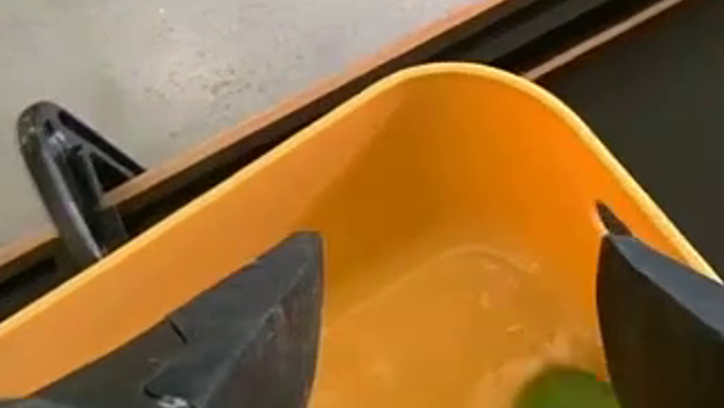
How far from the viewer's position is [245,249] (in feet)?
0.652

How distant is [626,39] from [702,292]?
0.639 ft

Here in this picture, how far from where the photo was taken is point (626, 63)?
252 mm

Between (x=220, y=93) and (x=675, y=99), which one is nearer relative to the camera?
(x=675, y=99)

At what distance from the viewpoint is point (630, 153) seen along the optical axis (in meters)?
0.241

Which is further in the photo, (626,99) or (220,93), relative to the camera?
(220,93)

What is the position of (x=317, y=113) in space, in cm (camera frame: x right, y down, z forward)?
(-1.6, -3.3, 26.1)

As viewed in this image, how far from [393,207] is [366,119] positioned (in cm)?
4.3

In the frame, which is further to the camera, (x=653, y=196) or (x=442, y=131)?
(x=653, y=196)

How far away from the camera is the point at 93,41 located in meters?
1.424

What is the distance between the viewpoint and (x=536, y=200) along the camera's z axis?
0.665 feet

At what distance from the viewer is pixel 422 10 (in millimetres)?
1277

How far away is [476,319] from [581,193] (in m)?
0.069

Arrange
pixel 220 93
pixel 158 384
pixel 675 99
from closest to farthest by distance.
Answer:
pixel 158 384 → pixel 675 99 → pixel 220 93

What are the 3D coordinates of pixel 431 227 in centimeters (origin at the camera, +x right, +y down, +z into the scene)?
(2.2, 0.7, 23.3)

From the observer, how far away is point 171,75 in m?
1.352

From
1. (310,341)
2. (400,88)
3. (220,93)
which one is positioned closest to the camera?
(310,341)

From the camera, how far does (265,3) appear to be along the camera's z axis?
1360mm

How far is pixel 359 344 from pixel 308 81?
3.536ft

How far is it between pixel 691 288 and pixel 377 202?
0.133 metres

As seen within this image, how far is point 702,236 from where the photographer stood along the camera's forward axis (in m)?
0.227

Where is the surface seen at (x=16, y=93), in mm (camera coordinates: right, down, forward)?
(-672, -218, 1421)

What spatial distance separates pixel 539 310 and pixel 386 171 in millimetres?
67
